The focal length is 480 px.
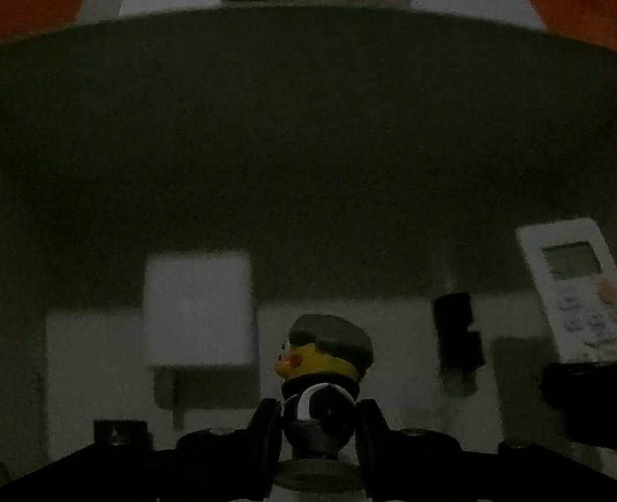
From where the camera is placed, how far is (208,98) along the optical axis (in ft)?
0.731

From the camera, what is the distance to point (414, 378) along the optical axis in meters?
0.247

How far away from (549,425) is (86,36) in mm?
317

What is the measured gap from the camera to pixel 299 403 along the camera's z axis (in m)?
0.140

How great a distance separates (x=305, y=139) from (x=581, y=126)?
0.167 metres

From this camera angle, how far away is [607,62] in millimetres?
197

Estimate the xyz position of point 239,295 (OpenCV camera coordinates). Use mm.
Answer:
(-34, 22, 233)

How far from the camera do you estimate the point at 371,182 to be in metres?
0.290

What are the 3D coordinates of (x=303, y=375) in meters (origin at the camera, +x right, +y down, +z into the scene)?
(-0.002, 0.040, 0.151)

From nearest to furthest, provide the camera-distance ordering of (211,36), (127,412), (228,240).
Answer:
(211,36), (127,412), (228,240)

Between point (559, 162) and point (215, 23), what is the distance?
0.232 m

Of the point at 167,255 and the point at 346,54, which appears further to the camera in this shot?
the point at 167,255

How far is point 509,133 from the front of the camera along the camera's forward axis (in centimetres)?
25.8

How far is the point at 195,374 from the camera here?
242mm

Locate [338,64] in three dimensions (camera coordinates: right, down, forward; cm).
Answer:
(1.4, -8.8, 21.1)

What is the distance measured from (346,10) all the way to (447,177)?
14.5 centimetres

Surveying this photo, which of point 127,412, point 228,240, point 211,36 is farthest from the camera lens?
point 228,240

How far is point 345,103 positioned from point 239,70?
58 millimetres

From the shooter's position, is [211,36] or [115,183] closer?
[211,36]

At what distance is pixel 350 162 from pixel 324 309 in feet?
0.295

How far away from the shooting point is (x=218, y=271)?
0.237m

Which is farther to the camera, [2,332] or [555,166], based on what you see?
[555,166]

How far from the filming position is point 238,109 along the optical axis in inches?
9.17
